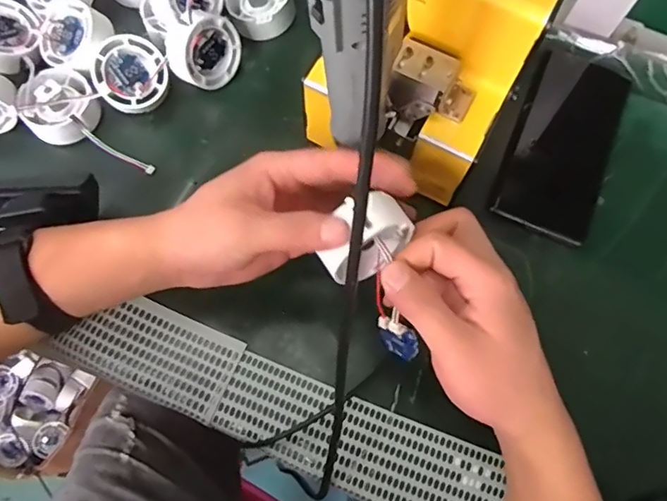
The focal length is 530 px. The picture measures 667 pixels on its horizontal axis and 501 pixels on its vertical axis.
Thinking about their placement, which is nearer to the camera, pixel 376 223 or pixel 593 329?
pixel 376 223

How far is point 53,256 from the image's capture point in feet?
1.01

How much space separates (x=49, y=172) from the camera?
41.5 centimetres

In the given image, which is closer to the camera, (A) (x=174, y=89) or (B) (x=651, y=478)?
(B) (x=651, y=478)

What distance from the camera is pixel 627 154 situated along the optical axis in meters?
0.42

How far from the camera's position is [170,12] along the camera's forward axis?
1.314ft

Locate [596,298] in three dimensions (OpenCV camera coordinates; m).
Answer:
(0.195, 0.036, 0.395)

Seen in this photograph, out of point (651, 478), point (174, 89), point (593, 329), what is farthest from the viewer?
point (174, 89)

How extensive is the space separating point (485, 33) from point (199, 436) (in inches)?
20.71

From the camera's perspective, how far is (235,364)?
36.2 centimetres

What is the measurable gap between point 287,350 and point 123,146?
0.692ft

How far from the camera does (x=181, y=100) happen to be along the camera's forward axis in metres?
0.44

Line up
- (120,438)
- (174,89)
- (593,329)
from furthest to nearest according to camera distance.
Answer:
(120,438)
(174,89)
(593,329)

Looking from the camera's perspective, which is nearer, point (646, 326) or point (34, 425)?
point (646, 326)

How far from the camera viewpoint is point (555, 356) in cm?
37.1

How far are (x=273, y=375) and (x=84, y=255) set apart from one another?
0.470 feet

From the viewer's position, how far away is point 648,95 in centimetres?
44.5

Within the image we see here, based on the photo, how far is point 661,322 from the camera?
0.39 meters

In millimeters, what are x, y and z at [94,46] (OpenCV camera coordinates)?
(-182, -155, 407)

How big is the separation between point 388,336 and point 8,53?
364 mm

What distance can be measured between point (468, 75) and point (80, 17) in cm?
29.8

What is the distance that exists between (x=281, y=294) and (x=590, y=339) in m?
0.22

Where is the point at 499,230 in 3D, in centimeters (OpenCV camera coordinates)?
(12.5, -1.5, 40.3)
